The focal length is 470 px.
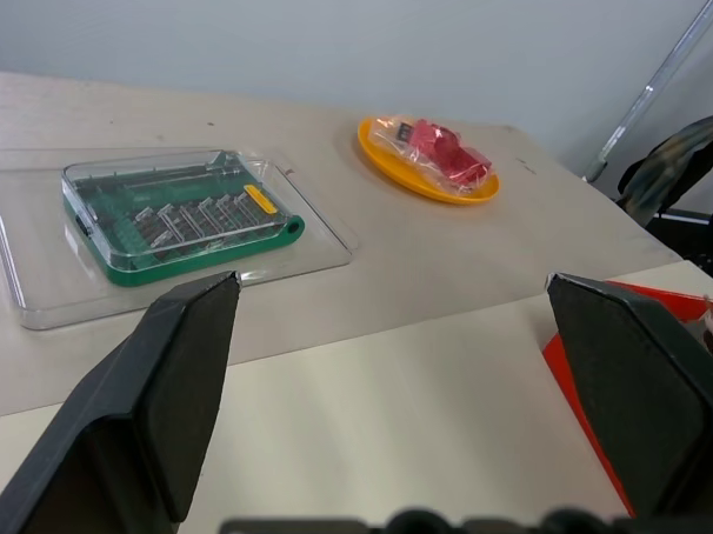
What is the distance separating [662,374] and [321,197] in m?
0.403

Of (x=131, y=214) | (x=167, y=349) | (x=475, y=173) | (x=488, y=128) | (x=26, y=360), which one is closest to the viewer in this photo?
(x=167, y=349)

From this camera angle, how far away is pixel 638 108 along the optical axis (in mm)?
1200

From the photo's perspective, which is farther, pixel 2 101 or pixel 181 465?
pixel 2 101

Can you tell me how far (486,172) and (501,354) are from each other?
0.278 meters

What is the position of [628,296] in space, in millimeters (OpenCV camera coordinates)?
(47, 5, 79)

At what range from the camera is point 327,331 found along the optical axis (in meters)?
0.326

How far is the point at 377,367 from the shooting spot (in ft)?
1.030

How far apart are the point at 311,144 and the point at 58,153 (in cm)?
25.3

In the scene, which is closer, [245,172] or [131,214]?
[131,214]

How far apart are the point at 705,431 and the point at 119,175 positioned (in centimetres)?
37.5

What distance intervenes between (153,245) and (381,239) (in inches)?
8.03

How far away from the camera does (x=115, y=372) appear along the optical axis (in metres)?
0.064

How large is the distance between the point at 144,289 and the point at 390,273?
19.3cm

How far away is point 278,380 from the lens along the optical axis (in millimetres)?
282

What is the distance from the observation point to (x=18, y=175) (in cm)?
33.5

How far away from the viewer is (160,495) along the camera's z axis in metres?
0.068

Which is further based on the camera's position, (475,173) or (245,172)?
(475,173)

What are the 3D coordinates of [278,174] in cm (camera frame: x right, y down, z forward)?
(-7.7, -9.1, 45.5)

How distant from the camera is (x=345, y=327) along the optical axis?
1.097 ft

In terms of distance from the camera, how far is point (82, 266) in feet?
0.973

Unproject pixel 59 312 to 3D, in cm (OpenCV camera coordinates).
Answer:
(-17.3, 2.6, 26.7)

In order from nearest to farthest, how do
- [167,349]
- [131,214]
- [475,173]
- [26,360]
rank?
[167,349]
[26,360]
[131,214]
[475,173]
